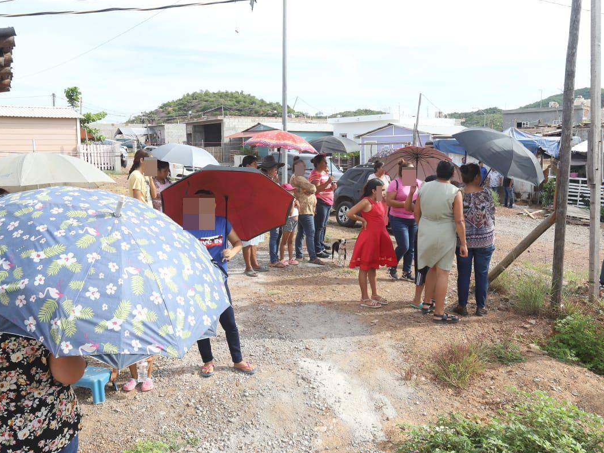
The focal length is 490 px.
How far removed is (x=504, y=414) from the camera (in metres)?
3.95

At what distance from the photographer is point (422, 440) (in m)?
3.55

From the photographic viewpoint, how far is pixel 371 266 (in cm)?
620

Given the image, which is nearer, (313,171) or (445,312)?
(445,312)

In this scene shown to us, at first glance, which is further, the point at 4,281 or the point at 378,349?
the point at 378,349

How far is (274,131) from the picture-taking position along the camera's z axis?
10.7 meters

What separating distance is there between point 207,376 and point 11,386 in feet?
9.02

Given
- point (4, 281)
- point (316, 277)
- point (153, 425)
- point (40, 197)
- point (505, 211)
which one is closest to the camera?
point (4, 281)

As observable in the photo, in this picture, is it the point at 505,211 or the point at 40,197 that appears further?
the point at 505,211

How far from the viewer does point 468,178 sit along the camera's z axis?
227 inches

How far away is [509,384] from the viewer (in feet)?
14.8

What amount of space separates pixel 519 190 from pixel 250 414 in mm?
19291

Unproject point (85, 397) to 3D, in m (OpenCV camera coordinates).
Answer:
(-1.79, 1.42, 4.06)

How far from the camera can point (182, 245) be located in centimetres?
199

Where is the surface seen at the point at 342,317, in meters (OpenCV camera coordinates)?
(0.50, 1.11, 6.07)

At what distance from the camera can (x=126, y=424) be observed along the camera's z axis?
12.2 ft

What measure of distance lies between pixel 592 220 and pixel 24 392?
649cm

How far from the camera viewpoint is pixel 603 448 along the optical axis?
3261mm

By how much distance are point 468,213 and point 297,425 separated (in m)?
3.24

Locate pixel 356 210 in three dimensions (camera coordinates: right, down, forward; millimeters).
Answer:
(662, -203, 6086)

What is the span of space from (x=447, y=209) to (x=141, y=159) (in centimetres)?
378

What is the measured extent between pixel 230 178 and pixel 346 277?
425cm

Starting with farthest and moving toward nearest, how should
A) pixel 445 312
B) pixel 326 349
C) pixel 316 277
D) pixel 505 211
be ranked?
1. pixel 505 211
2. pixel 316 277
3. pixel 445 312
4. pixel 326 349
